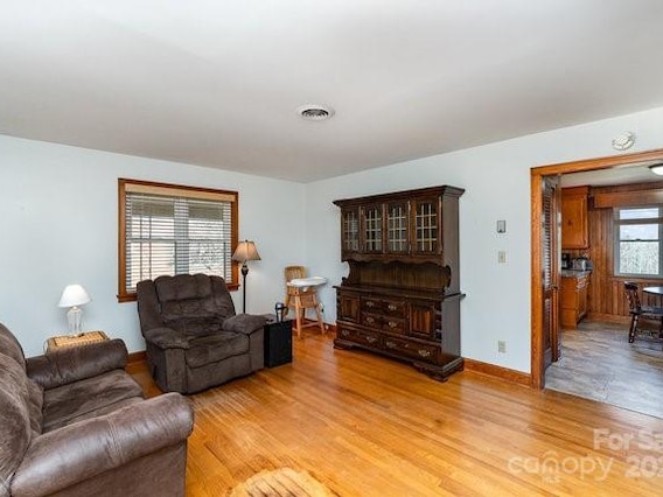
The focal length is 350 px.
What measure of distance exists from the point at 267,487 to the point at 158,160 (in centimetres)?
369

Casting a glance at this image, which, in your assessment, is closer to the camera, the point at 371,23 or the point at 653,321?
the point at 371,23

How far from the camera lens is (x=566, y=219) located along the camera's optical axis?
19.3 feet

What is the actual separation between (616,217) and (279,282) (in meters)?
5.86

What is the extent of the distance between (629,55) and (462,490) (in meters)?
2.57

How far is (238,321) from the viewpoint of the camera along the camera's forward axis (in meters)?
3.68

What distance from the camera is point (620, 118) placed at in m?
2.79

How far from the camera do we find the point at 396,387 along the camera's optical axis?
10.9 feet

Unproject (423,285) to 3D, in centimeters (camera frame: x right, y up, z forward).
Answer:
(110, -44, 421)

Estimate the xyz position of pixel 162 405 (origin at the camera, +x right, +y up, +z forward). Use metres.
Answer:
(-0.77, -0.72, 1.65)

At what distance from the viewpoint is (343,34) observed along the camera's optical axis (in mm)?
1725

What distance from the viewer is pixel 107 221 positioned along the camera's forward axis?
155 inches

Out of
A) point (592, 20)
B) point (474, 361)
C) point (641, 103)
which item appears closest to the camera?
point (592, 20)

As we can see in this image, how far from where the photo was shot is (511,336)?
3.44 metres

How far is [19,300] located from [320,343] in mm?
3232

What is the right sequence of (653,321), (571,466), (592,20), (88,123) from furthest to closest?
(653,321)
(88,123)
(571,466)
(592,20)

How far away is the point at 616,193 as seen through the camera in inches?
227

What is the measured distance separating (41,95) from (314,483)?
10.1 ft

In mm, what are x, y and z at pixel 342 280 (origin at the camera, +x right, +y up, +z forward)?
(155, -432, 4759)

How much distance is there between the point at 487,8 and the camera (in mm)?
1536

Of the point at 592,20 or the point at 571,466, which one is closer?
the point at 592,20

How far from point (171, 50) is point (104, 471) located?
1999 mm

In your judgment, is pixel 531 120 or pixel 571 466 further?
pixel 531 120
